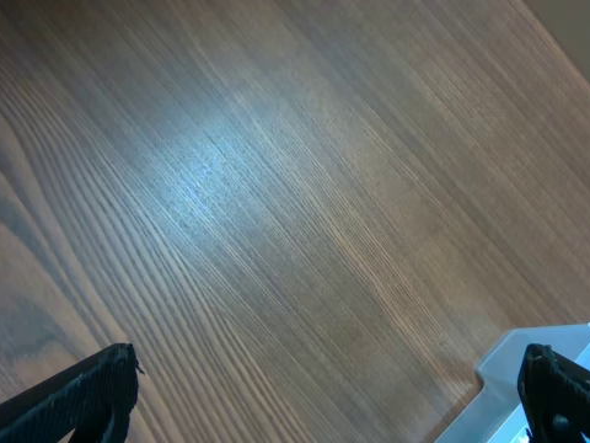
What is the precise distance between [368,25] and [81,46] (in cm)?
28.7

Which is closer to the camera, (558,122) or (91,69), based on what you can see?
(91,69)

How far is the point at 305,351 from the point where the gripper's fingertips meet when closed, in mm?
271

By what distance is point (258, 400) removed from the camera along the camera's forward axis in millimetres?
342

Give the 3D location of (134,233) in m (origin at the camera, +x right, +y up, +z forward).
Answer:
(-0.138, -0.010, 0.361)

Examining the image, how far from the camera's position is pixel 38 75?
1.253 feet

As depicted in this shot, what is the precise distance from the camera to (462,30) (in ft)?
1.46

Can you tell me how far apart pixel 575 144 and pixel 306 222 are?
1.079 feet

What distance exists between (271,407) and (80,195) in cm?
24.6

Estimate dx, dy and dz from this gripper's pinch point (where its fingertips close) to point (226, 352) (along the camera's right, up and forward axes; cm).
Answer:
(-6.5, -7.8, 25.2)

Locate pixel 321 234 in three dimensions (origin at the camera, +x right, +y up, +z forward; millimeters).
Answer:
(26, -12, 377)

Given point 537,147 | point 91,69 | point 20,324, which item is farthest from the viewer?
point 537,147

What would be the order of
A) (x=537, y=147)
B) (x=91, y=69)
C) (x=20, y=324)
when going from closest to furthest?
(x=20, y=324) < (x=91, y=69) < (x=537, y=147)

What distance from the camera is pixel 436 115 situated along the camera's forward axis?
418mm

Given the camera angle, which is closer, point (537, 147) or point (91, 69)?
point (91, 69)

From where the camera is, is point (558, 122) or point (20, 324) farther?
point (558, 122)

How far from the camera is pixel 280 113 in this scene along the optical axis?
39.9cm

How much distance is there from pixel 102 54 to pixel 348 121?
24.2 centimetres

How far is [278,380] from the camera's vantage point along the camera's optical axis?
346 millimetres

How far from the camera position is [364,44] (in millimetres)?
426

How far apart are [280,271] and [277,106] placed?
163mm

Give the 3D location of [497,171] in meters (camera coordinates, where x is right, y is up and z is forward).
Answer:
(0.218, 0.054, 0.411)

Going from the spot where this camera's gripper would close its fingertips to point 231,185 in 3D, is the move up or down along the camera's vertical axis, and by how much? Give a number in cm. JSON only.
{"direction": "up", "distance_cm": 6.8}

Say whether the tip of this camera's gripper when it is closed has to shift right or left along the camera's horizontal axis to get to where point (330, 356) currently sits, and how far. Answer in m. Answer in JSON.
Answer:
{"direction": "right", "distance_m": 0.024}

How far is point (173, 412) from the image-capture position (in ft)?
1.10

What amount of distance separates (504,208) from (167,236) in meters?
0.34

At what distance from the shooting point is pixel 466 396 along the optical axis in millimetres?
359
